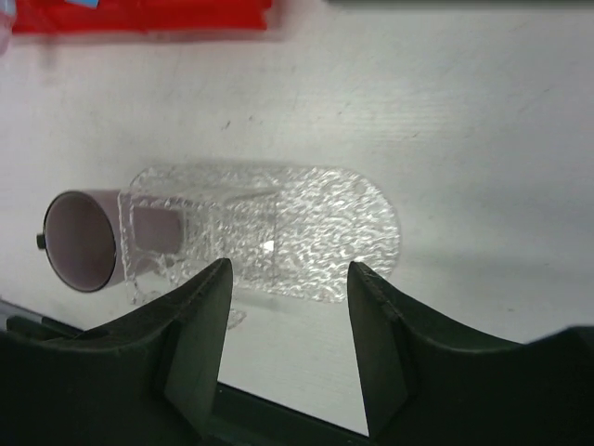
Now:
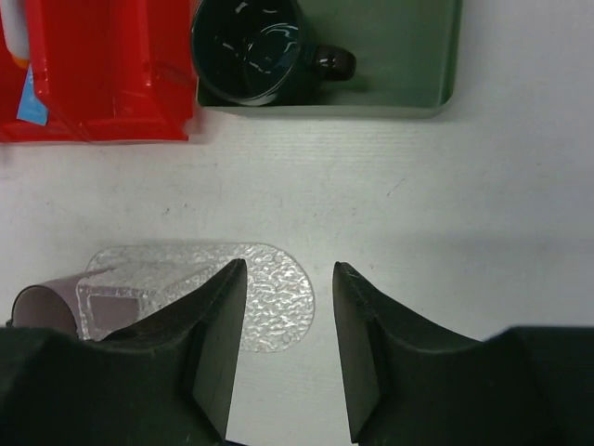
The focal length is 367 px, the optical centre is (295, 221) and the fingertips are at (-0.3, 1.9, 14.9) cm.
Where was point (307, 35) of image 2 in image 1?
out of view
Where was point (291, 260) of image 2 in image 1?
[377, 191]
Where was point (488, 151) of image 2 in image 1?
out of view
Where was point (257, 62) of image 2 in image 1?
out of view
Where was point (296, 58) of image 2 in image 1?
out of view
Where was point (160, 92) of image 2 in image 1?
out of view
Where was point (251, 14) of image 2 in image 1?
out of view
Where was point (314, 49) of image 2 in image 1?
out of view
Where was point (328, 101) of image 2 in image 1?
out of view
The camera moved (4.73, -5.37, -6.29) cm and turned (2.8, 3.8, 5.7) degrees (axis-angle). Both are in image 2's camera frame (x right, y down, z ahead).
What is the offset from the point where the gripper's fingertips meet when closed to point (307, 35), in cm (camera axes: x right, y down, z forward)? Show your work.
Same point in image 1: out of view, so can't triangulate
Depth ≈ 25.0 cm
Right of the camera = (x − centre x) × depth / focal length = (307 − 295) × 25.0 / 367 = 0.8 cm
Down from the camera = (y − centre y) × depth / focal length = (35 − 221) × 25.0 / 367 = -12.7 cm
Offset = (right, down, depth) − fingertips = (0.8, -12.7, 25.0) − (-0.3, 1.9, 14.9) = (1.1, -14.6, 10.1) cm
Is that point where the fingertips would close? no
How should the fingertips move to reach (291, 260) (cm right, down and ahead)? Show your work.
Same point in image 1: (377, 191)
Lens distortion: small
Corrected for the turn = (377, 191) rotated by (-2.8, -3.8, -5.7) degrees = (349, 203)
Parallax in x = 349 − 291 = 58 px
Pixels from centre = 349 − 295 = 54 px
Depth = (focal length × move right − pixels from centre × move ahead) / parallax = (367 × 4.73 − 54 × (-6.29)) / 58 = (1735.91 − (-339.66)) / 58 = 2075.57 / 58 = 35.8 cm
Right of the camera = (x − centre x) × depth / focal length = (291 − 295) × 35.8 / 367 = -0.4 cm
Down from the camera = (y − centre y) × depth / focal length = (260 − 221) × 35.8 / 367 = 3.8 cm
Offset = (right, down, depth) − fingertips = (-0.4, 3.8, 35.8) − (-0.3, 1.9, 14.9) = (-0.1, 1.9, 20.9) cm
Is that point where the fingertips would close? no
